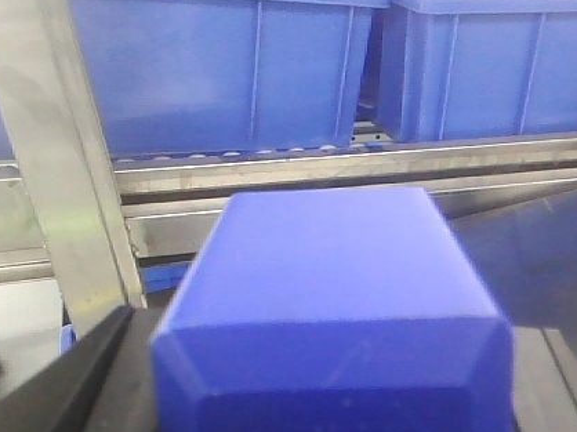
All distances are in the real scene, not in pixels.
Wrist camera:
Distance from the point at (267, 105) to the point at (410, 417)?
Approximately 637 mm.

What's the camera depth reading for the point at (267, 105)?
Approximately 698 mm.

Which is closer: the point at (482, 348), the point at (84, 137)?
The point at (482, 348).

